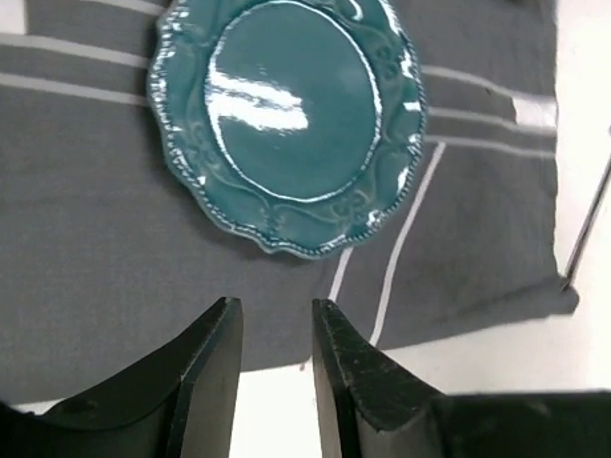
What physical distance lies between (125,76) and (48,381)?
0.570 feet

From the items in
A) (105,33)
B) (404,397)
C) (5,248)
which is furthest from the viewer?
(105,33)

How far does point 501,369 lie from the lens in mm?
473

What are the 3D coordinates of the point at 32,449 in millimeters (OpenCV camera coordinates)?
(-22, 17, 40)

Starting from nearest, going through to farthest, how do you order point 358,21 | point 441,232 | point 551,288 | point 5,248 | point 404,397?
point 404,397 → point 5,248 → point 358,21 → point 441,232 → point 551,288

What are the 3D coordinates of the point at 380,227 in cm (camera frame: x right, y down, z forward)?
(5.6, -0.1, 39.5)

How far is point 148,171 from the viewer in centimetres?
30.2

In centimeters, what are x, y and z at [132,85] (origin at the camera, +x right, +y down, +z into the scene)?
(-9.8, -8.1, 29.6)

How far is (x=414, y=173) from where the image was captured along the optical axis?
0.411 metres

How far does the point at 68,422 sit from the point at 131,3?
0.285 m

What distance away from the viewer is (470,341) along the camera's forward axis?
17.77 inches

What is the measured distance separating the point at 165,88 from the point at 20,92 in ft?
0.244

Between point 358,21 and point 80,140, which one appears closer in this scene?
point 80,140

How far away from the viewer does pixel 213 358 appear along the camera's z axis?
10.2 centimetres

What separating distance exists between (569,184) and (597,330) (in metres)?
0.164

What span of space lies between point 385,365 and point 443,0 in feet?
1.322

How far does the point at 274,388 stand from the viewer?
1.149 ft

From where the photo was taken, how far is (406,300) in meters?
0.407

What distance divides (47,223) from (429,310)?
287 millimetres

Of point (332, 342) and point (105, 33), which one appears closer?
point (332, 342)

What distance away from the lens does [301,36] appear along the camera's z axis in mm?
354

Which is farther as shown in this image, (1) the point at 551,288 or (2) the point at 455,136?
(1) the point at 551,288

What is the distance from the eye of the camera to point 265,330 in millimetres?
344
